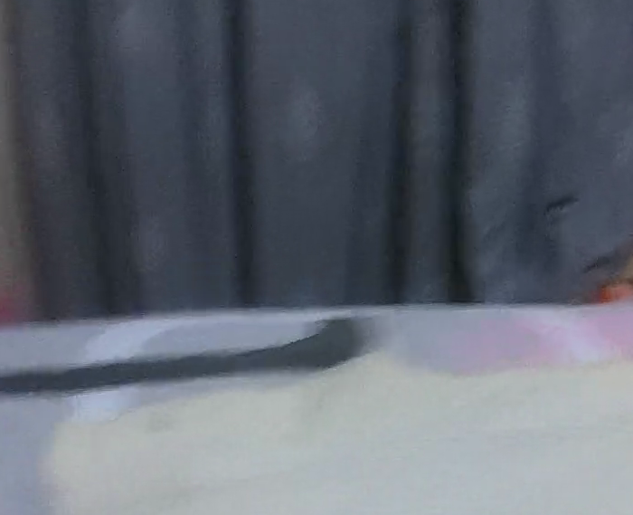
The camera is separated from point x=141, y=491 by 21.0 centimetres.
The camera is separated from point x=20, y=178 by 111.2 centimetres.
The camera is separated from point x=387, y=212 by 121.5 centimetres.
The camera is separated from point x=488, y=2 by 106.9 centimetres.
The camera is separated from point x=137, y=365 by 29.8 centimetres.
